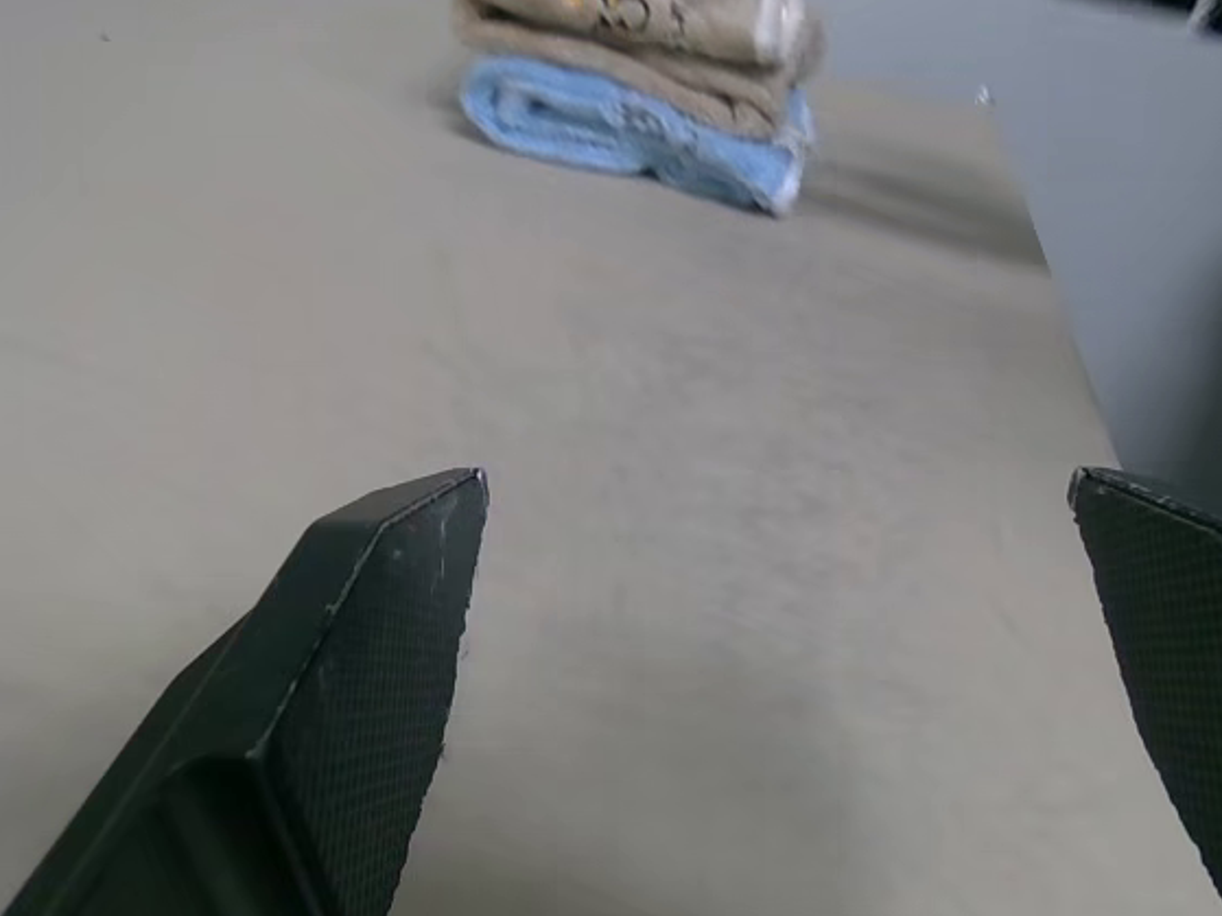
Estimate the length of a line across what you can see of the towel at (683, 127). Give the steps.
True size ≈ 15.4 cm
Opposite edges: (466, 75), (802, 156)
Apparent size = √((802 − 466)² + (156 − 75)²) = 346 px
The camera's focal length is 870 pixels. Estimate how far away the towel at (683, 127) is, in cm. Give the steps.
Depth = focal length × true size ÷ apparent size = 870 × 15.4 ÷ 346 = 38.7 cm
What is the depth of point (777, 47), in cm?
38.0
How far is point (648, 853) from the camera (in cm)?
13.5
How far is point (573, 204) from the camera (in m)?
0.36
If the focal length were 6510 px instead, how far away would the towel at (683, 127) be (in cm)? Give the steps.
Depth = focal length × true size ÷ apparent size = 6510 × 15.4 ÷ 346 = 289.8 cm
